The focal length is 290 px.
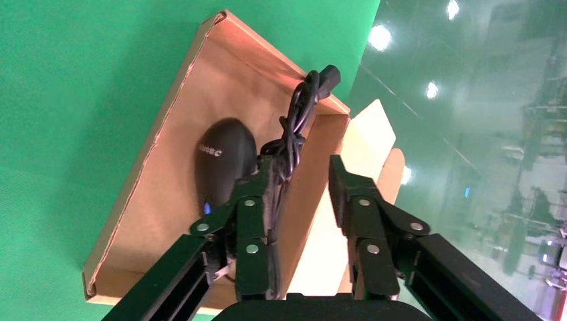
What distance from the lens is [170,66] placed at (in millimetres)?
244

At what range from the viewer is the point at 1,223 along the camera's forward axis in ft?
0.627

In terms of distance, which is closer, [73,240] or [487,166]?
[73,240]

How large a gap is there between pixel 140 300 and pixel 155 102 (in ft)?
0.650

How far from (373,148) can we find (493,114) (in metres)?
2.321

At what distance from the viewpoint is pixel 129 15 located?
0.220 meters

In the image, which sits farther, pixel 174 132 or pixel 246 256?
pixel 174 132

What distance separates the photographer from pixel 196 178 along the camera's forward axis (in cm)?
26.9

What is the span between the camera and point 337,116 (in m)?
0.342

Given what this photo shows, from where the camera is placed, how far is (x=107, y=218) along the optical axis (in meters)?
0.230

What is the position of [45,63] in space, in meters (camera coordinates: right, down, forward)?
(-0.162, -0.068, 0.195)

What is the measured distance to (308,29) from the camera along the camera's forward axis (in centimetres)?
32.6

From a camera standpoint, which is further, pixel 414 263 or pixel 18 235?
pixel 18 235

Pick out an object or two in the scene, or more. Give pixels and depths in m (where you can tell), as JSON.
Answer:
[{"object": "mouse", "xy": [224, 157], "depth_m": 0.260}, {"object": "power cord", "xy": [298, 120]}]

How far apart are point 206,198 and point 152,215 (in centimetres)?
4.7

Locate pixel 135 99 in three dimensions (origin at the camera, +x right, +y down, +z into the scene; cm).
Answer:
(-12.0, -5.1, 23.1)

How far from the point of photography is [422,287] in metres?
0.098

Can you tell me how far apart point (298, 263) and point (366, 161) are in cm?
18.0
